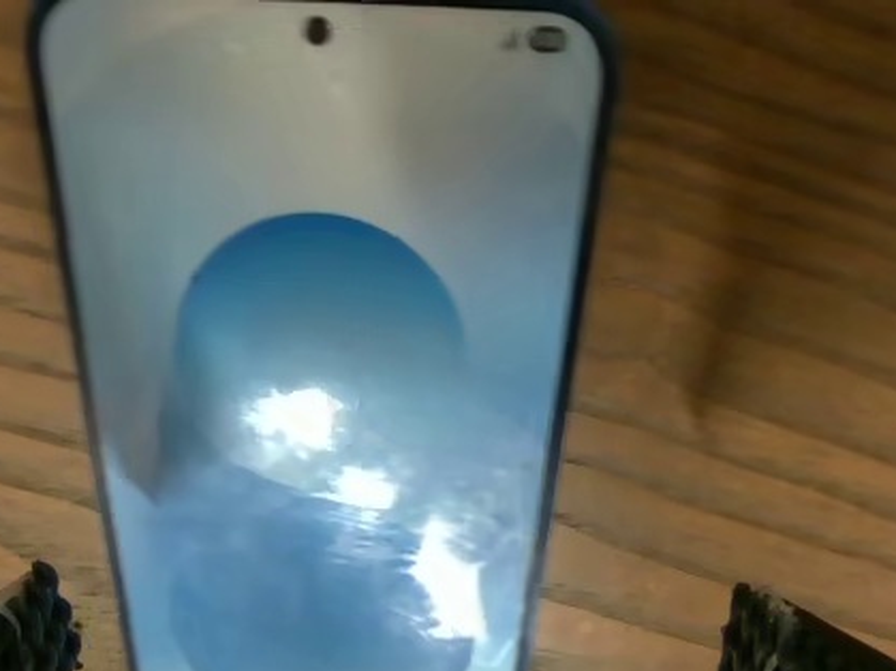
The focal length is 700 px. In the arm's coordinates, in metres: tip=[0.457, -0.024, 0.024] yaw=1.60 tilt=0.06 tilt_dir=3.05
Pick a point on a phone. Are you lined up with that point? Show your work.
Phone: at (326, 159)
Spot straight below the gripper: (395, 535)
Error right in the picture ≈ -0.010 m
Error up in the picture ≈ 0.060 m
Picture right, in the arm's axes = (cos(yaw), sin(yaw)) = (cos(1.60), sin(1.60)) = (-0.029, 1.000)
Picture up, in the arm's axes = (-sin(yaw), cos(yaw)) = (-1.000, -0.029)
Move = error right * picture right + error up * picture up = -0.010 * (-0.029, 1.000) + 0.060 * (-1.000, -0.029) = (-0.060, -0.012) m
Goal = tip + move = (0.457, -0.024) + (-0.060, -0.012) = (0.397, -0.036) m
Distance to move = sqrt((-0.060)^2 + (-0.012)^2) = 0.061 m
Lined up (within 0.02 m)? 0.061 >= 0.02, so no
